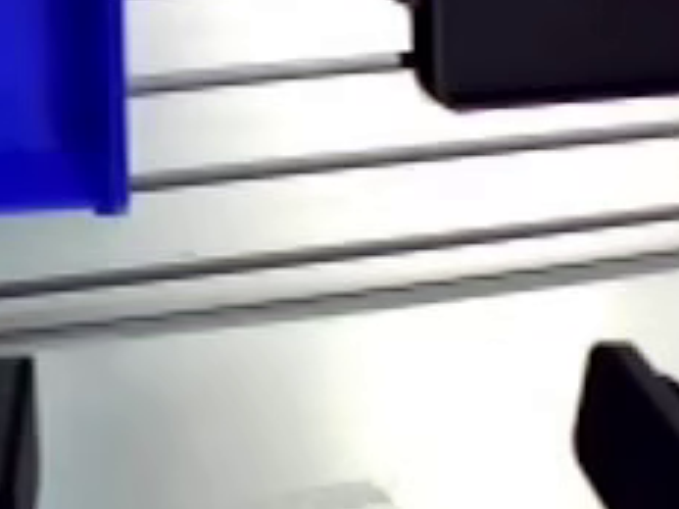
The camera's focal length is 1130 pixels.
How far back from the lens is the spot at pixel x=27, y=445 (centimetres)? Roughly is fine.
Approx. 14 cm
How far back from the lens is the spot at pixel x=60, y=257 (centimetres)? Roughly is fine.
Approx. 57 cm
How far back from the lens is the spot at pixel x=45, y=339 (centimetres)? Roughly is fine.
Approx. 57 cm
How far back from the lens is the spot at pixel x=268, y=283 (centimetres)? Roughly is fine.
Approx. 60 cm
How far back from the lens is the spot at pixel x=157, y=413 (centimetres)? Roughly is fine.
Approx. 60 cm
How far back from the lens is the spot at pixel x=101, y=348 (centimetres)? Roughly is fine.
Approx. 58 cm
